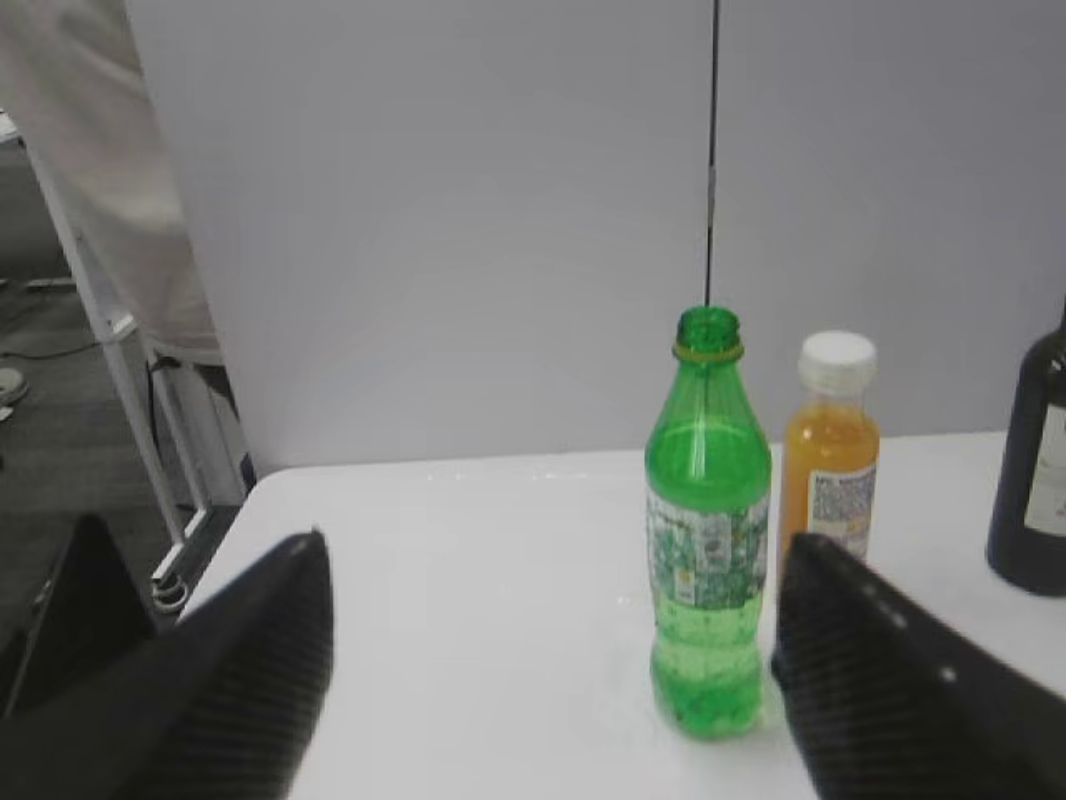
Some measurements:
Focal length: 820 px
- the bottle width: 5.7cm
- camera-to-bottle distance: 38.4cm
